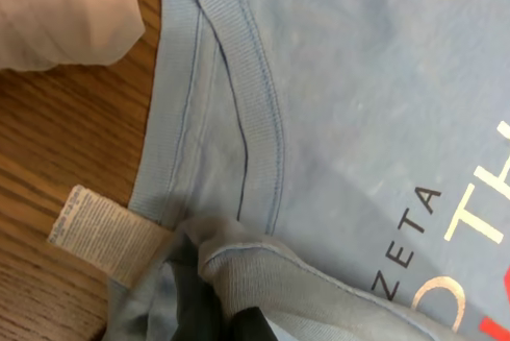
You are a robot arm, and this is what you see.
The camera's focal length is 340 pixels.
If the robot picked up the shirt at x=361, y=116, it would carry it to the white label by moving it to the left in the frame.
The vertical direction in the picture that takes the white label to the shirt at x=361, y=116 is up.
